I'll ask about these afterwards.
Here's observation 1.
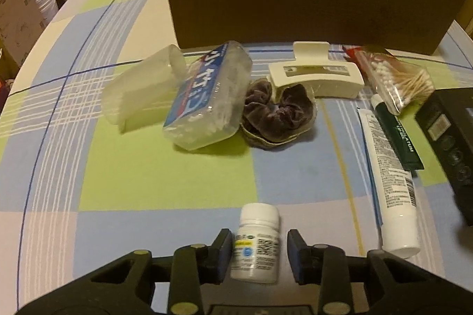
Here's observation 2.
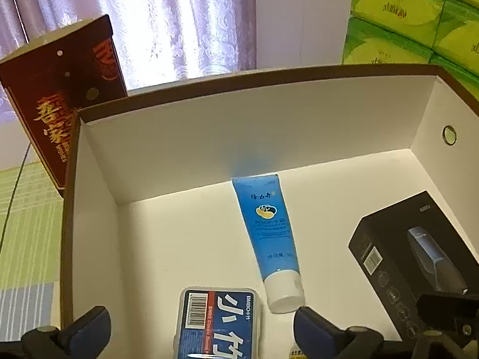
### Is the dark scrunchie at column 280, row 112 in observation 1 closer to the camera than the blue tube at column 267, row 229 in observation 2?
yes

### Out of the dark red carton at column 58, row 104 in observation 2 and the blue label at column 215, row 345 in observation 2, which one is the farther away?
dark red carton

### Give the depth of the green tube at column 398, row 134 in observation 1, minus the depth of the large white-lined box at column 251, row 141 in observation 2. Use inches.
-3.8

